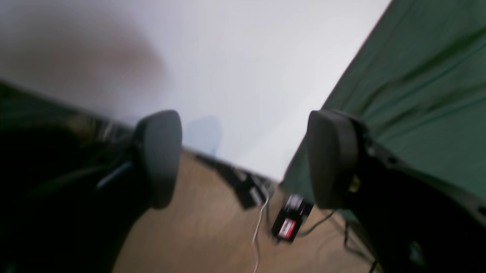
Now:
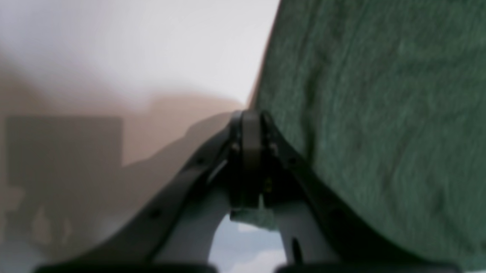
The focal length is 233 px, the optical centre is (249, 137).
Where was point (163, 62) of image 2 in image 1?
[305, 19]
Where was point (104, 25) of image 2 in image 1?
out of view
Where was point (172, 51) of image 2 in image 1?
[311, 13]
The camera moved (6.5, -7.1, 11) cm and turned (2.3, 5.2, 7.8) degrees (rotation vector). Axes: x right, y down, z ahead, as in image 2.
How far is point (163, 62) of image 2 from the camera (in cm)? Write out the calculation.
Same point in image 1: (305, 19)
Lens distortion: small
Corrected for the turn = (305, 19) rotated by (-2.3, -5.2, -7.8) degrees = (267, 27)
Parallax in x = 267 − 163 = 104 px
Pixels from centre = 267 − 249 = 18 px
Depth = (focal length × move right − pixels from centre × move ahead) ÷ parallax = (233 × 6.5 − 18 × 11) ÷ 104 = (1514.5 − 198) ÷ 104 = 1316.5 ÷ 104 = 12.7 cm
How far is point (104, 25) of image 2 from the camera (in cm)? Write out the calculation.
Same point in image 1: out of view, so can't triangulate
Depth ≈ 11.9 cm
